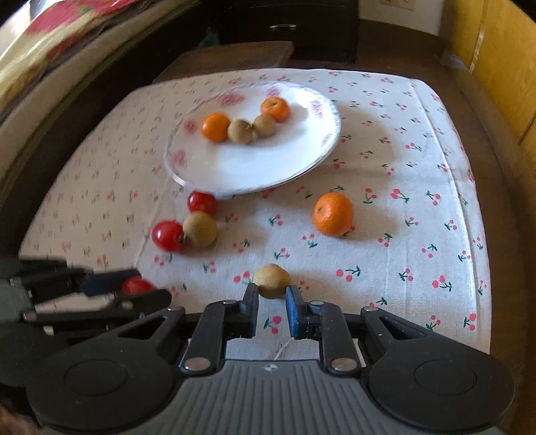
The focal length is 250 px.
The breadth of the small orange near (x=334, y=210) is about 3.2 cm.
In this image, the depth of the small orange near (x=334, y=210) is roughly 18.3 cm.
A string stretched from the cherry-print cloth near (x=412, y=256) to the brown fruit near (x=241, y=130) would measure 20.5 cm.
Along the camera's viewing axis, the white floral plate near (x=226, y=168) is 25.1 cm out.
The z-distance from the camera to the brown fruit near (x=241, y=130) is 24.6 cm.
